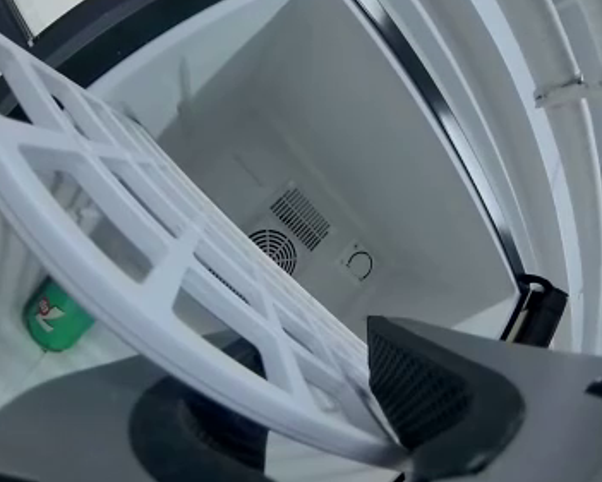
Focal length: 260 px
which nearer the spot at x=326, y=2 or the spot at x=264, y=119: the spot at x=326, y=2
distance the spot at x=326, y=2 to the spot at x=438, y=138: 12 cm
the spot at x=542, y=126 distance from lens: 66 cm
camera range to the spot at x=446, y=246: 26 cm
